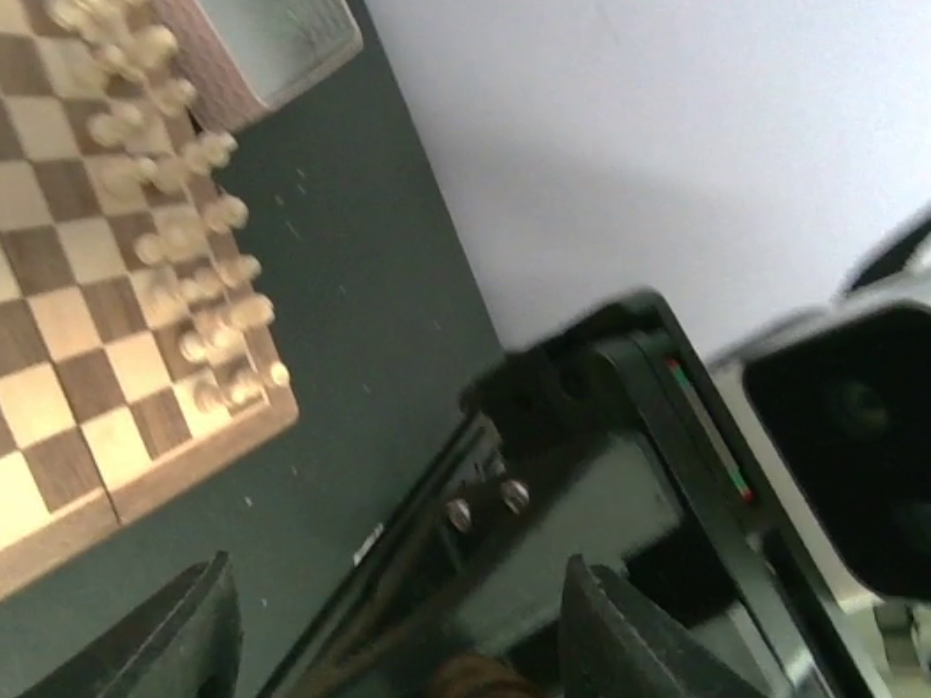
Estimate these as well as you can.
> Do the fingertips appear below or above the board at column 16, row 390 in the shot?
In the shot, the fingertips are below the board at column 16, row 390.
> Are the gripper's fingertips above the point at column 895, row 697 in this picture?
Yes.
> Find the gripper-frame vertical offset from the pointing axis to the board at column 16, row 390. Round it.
Shift 3 inches down.
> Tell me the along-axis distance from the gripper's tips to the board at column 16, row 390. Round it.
Estimated 7 inches.
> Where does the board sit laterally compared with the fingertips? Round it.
7 inches to the left, roughly.
